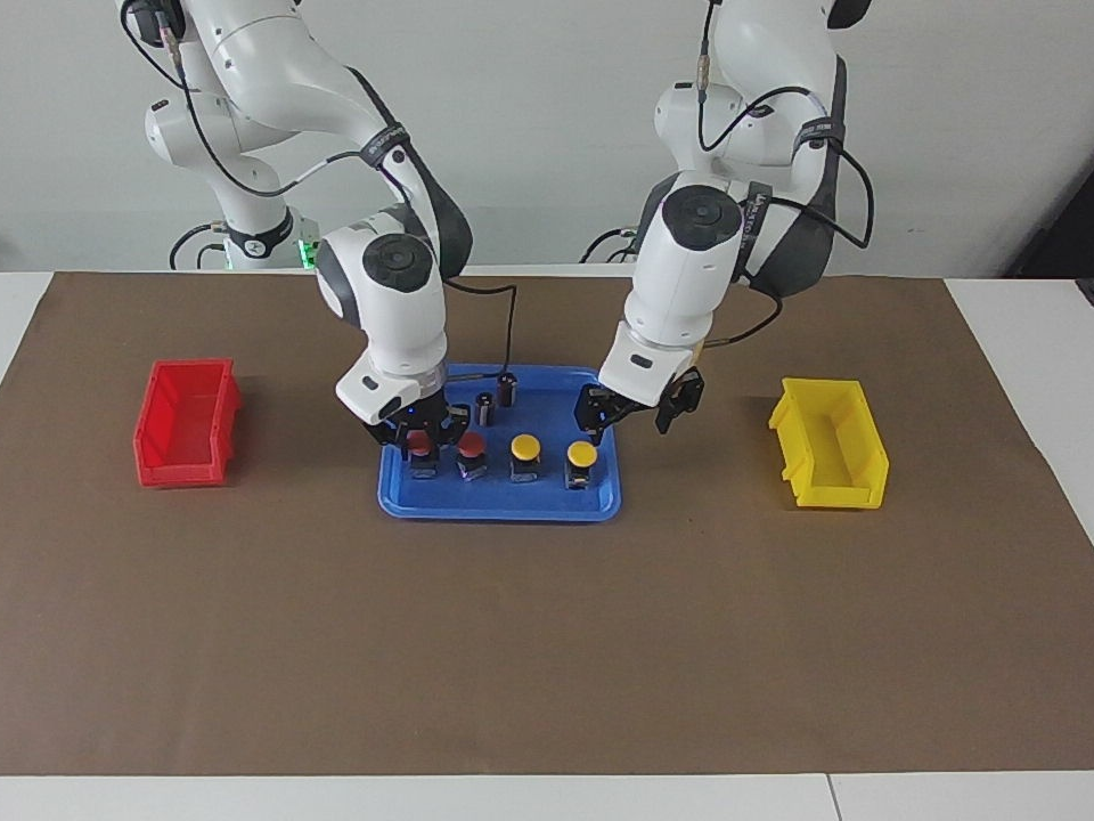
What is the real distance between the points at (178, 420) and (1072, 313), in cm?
152.1
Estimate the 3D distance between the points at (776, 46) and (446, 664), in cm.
76.9
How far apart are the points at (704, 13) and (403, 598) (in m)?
0.812
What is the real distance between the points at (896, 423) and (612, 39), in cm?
102.0
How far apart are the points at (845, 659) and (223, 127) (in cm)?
115.2
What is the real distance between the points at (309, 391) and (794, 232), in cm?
72.2
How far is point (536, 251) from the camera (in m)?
2.033
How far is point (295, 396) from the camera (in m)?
1.083
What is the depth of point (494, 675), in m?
0.847
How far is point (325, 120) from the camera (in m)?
0.768
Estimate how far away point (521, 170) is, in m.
1.807
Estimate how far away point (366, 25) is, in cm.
149.4
